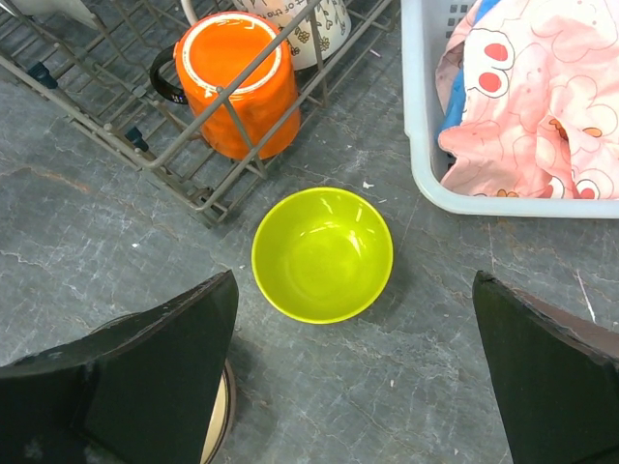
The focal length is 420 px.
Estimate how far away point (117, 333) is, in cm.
9.0
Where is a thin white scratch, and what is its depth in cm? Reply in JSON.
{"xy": [578, 271], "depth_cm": 38.1}
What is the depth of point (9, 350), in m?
0.364
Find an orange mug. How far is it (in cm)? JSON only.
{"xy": [220, 45], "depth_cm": 29.9}
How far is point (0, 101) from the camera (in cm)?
44.6
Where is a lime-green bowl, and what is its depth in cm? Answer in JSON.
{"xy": [322, 244], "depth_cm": 38.0}
